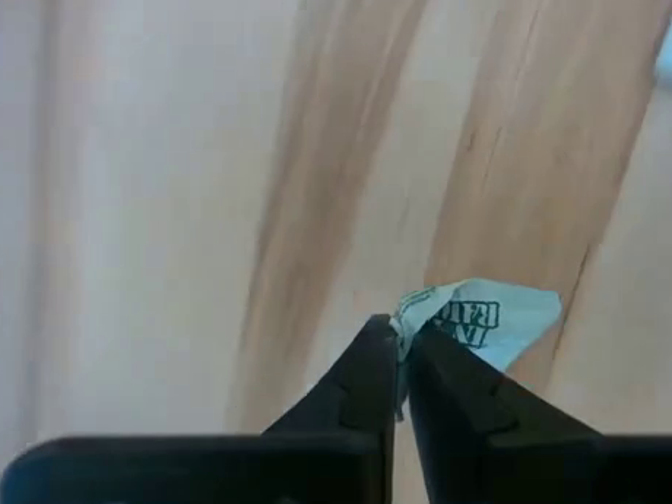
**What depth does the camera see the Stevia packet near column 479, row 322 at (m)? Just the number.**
0.110

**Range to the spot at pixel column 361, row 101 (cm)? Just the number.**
11.2

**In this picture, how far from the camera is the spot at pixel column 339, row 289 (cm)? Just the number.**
12.3

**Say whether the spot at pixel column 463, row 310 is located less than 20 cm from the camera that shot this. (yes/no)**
yes

